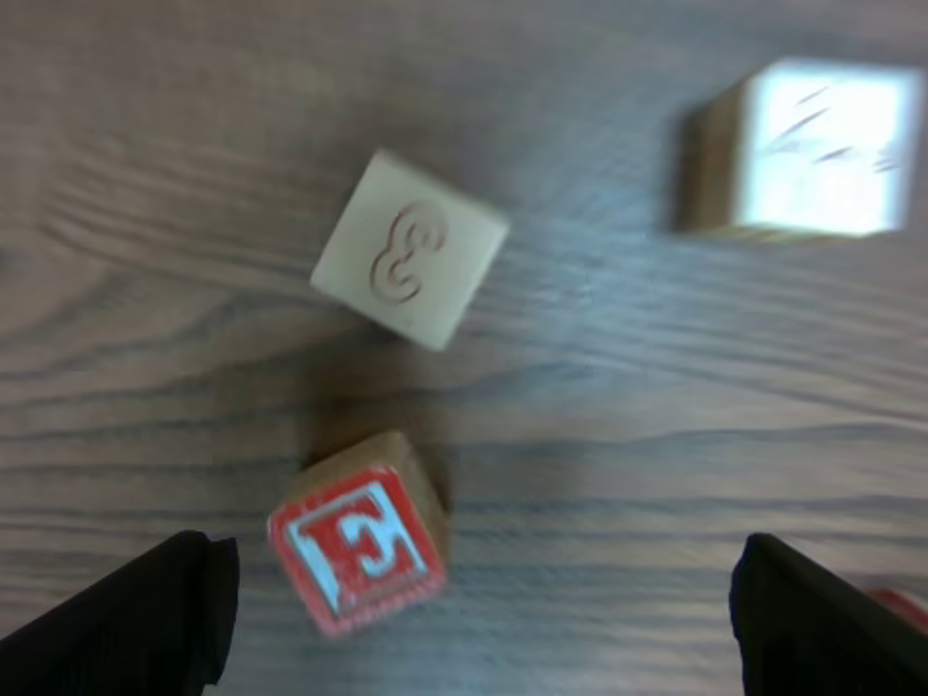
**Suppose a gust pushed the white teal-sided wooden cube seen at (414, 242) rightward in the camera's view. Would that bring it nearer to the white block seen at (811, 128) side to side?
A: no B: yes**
B

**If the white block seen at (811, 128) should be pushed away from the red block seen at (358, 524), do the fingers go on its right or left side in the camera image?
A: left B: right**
A

